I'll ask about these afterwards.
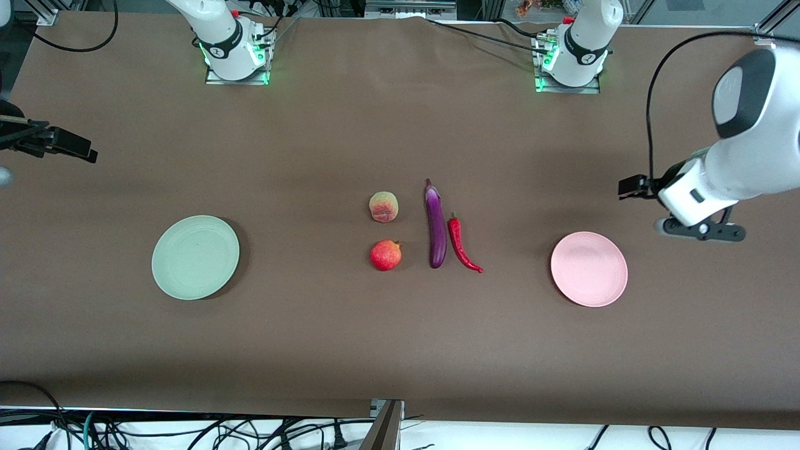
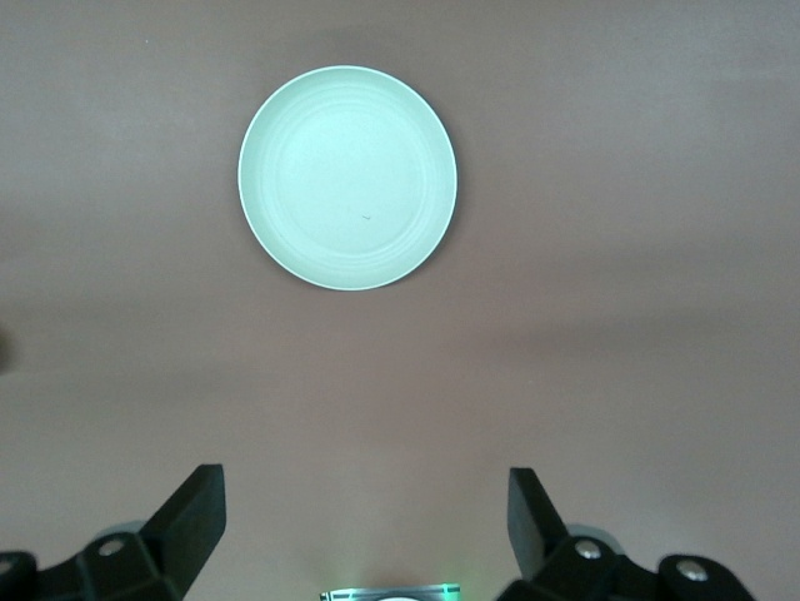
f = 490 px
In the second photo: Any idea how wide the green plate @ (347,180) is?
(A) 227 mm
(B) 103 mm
A
